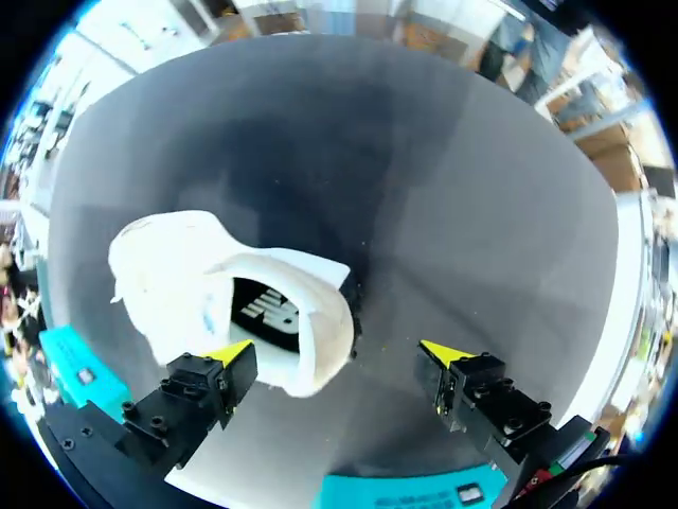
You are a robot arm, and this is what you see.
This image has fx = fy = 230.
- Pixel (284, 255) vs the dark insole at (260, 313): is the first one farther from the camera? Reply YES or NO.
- YES
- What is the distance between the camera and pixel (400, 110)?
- 19.8 centimeters
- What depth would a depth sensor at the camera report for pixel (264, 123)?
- 20.3 centimeters
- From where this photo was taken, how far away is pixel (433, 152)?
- 20.1 centimeters
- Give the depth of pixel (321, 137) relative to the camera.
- 20.3 centimeters
